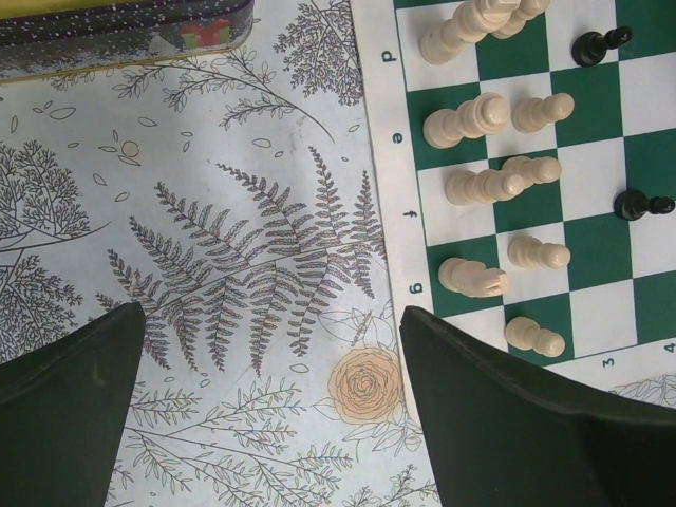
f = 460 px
Looking at the gripper, is the black pawn at <590, 47> off to its left or its right?
Answer:
right
Looking at the gripper, is the chessboard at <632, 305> off to its left or its right?
Answer:
right
fingertips to the black pawn at <590, 47>, forward component along the gripper's axis only, in centimetres? No need to be exact.
Answer:
13
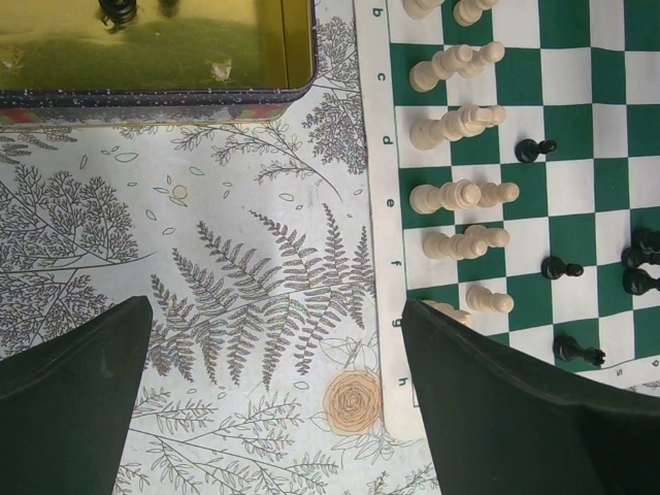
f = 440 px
Looking at the gripper, is the chessboard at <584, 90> off to its left or its right?
Answer:
right
Looking at the gripper, is the black chessman at <569, 351> off to its left or its right?
Answer:
right
fingertips to the black chessman at <569, 351>, forward component along the gripper's axis only, in centimetres? No need to be exact.
Answer:
6
